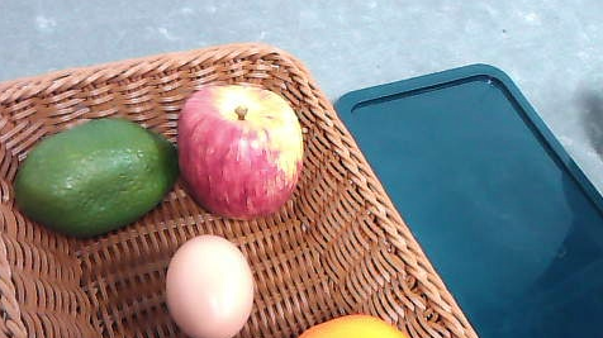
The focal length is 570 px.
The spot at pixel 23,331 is 6.3 centimetres above the table.
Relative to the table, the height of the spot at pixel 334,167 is 5.2 centimetres.
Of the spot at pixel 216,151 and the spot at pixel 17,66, the spot at pixel 17,66 is lower.
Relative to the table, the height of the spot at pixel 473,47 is 0.0 centimetres.
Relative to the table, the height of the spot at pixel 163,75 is 5.7 centimetres.
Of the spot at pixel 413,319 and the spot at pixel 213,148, the spot at pixel 213,148 is higher.
